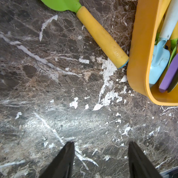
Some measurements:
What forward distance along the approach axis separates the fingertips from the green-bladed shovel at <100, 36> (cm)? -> Looks like 11.6 cm.
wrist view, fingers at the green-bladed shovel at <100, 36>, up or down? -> The gripper should go up.
